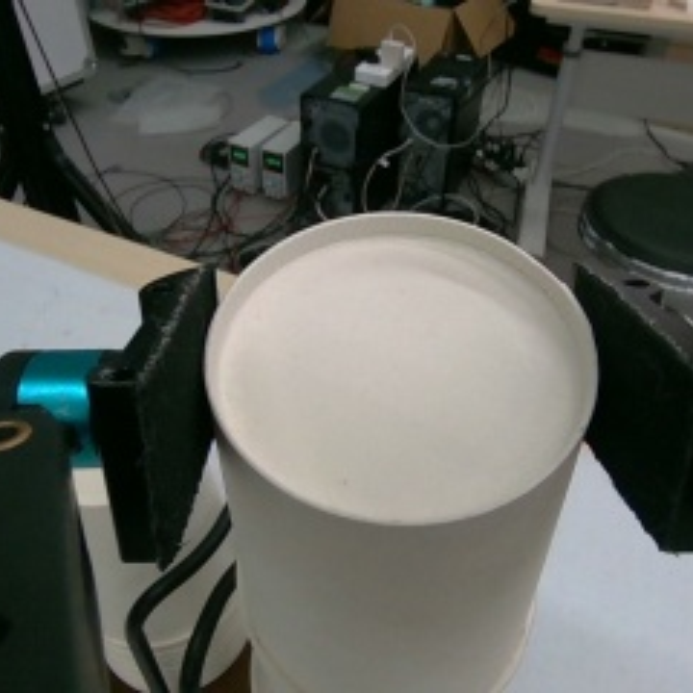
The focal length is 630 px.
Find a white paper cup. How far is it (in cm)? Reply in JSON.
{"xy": [399, 345], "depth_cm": 9.6}
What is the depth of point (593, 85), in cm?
168.4
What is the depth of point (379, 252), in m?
0.109
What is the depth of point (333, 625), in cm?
9.4
